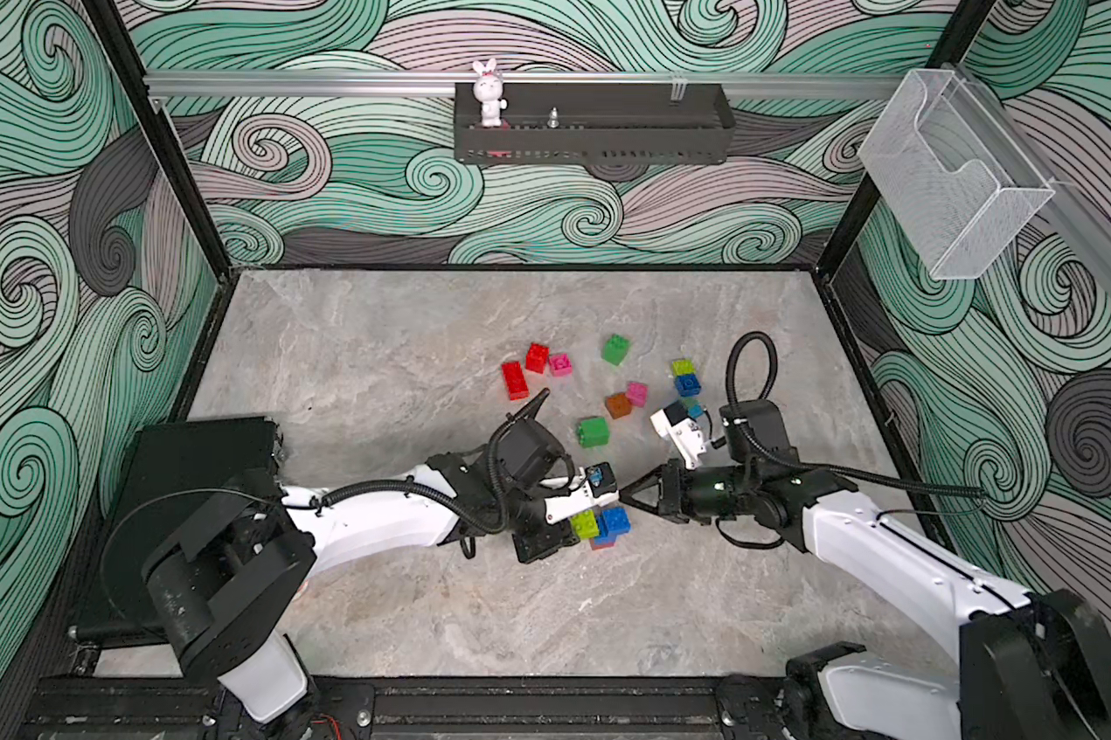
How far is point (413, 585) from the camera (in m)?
0.85
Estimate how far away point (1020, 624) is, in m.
0.45
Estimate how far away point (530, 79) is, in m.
0.96
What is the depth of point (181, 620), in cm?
44.4
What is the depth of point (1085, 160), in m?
0.73
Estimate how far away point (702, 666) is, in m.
0.79
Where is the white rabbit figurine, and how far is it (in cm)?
(488, 84), 90.6 cm
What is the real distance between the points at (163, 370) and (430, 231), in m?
0.52
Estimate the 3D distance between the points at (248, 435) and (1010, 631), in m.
0.88
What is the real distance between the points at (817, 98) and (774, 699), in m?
0.86
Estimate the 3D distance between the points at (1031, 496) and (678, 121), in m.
0.68
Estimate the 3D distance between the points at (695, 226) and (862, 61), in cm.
37.5
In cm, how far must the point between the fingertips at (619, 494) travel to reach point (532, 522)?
14.9
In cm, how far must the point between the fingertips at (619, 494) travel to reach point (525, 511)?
16.2
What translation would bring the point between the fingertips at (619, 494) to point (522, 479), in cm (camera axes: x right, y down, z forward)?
-13.2, -5.6, -14.0
